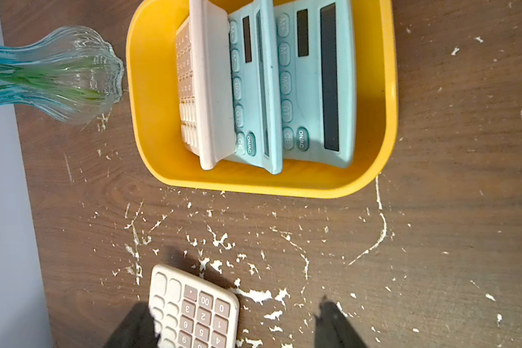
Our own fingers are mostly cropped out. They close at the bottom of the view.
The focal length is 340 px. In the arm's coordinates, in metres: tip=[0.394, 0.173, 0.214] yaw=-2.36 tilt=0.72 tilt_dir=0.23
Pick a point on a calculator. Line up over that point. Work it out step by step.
Calculator: at (314, 20)
Where the gripper would land: (392, 180)
Offset right in the picture ≈ -0.052 m
Offset up in the picture ≈ 0.111 m
Picture right, in the arm's axes = (cos(yaw), sin(yaw)) = (cos(-2.36), sin(-2.36)) = (-0.710, -0.704)
Picture up, in the arm's axes = (-sin(yaw), cos(yaw)) = (0.704, -0.710)
Move = offset right * picture right + offset up * picture up = -0.052 * (-0.710, -0.704) + 0.111 * (0.704, -0.710) = (0.115, -0.042) m
New position = tip + move = (0.394, 0.173) + (0.115, -0.042) = (0.509, 0.131) m
Distance to move = sqrt(0.115^2 + (-0.042)^2) = 0.122 m
Already lined up (within 0.02 m)? 0.122 >= 0.02, so no
